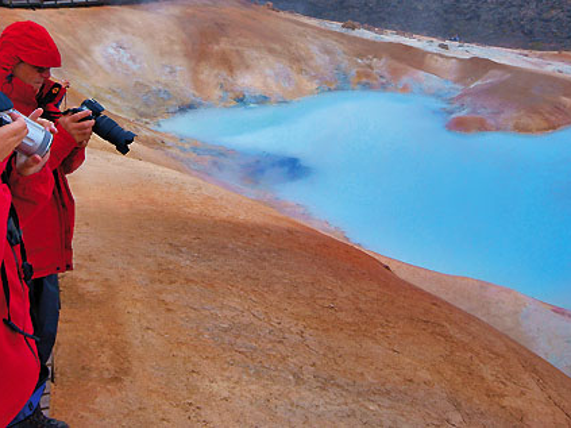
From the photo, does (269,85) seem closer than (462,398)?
No

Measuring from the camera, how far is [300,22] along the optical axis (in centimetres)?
2234

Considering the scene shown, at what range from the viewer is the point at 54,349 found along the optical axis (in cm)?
317

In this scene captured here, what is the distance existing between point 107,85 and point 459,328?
505 inches

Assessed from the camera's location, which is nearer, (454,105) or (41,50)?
(41,50)

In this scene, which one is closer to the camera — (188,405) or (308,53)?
(188,405)

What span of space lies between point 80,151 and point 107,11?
17.0 m

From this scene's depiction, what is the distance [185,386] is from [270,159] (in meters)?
10.5

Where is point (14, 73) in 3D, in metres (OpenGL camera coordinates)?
(-1.26, 0.65, -2.97)

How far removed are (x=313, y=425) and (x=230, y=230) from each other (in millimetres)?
3113

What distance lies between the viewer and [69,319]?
3.51 metres

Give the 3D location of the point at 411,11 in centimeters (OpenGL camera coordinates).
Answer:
(754, 1215, -3682)

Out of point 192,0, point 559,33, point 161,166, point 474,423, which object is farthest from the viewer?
point 559,33

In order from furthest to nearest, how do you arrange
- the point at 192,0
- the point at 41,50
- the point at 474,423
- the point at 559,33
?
the point at 559,33, the point at 192,0, the point at 474,423, the point at 41,50

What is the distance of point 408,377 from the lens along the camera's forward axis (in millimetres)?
3833

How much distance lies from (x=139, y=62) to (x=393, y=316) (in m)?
13.9

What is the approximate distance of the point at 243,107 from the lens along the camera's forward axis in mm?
17262

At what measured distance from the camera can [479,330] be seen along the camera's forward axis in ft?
16.9

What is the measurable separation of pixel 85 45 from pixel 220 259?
13.0 meters

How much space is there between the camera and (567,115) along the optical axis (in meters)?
15.6

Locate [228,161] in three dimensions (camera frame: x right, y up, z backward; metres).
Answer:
(-1.14, 1.07, -12.72)

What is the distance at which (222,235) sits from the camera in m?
5.76

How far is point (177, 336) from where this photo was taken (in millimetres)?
3618
